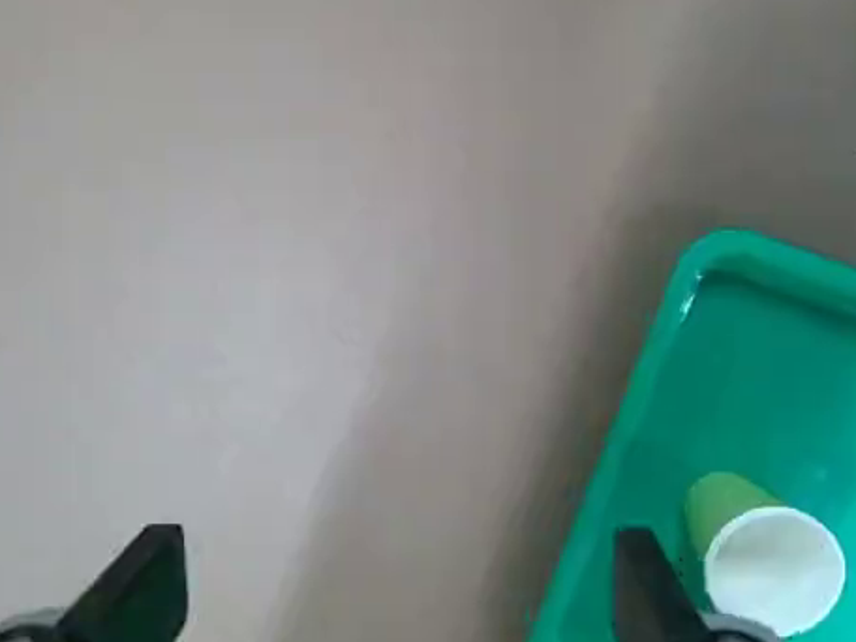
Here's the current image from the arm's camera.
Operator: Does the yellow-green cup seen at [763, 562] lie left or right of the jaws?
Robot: Confirmed: right.
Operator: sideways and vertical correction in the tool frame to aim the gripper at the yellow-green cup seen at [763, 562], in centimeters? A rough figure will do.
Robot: The gripper should go 18 cm right and 12 cm down.
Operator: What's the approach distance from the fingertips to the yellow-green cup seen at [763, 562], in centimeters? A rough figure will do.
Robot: Estimated 23 cm.
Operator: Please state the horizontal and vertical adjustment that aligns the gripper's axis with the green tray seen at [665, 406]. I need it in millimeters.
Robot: Aligning the claw with the green tray seen at [665, 406] in the gripper's frame takes 151 mm right and 60 mm down.
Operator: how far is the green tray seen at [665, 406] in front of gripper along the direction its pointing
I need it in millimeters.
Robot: About 325 mm along the axis.
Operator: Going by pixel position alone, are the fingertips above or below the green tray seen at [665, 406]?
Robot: The fingertips appear below the green tray seen at [665, 406] in the image.
